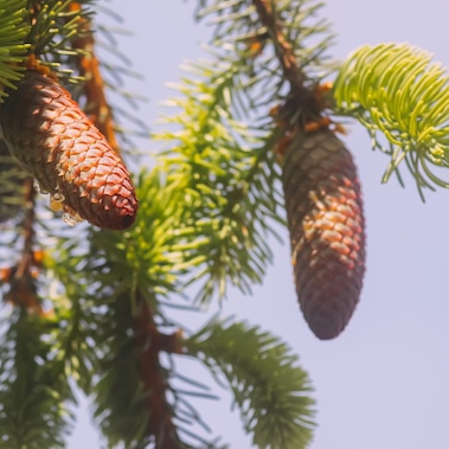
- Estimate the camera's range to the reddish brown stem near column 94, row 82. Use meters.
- 0.780 meters.
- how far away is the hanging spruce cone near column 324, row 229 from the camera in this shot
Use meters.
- 0.661 meters.
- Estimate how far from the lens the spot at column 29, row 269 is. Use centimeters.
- 81.7 centimeters.
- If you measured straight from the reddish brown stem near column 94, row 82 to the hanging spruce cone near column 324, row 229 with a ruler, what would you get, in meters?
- 0.175 meters.
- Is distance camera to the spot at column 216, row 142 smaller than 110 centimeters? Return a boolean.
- True
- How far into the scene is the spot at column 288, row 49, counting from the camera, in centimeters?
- 74.0 centimeters.
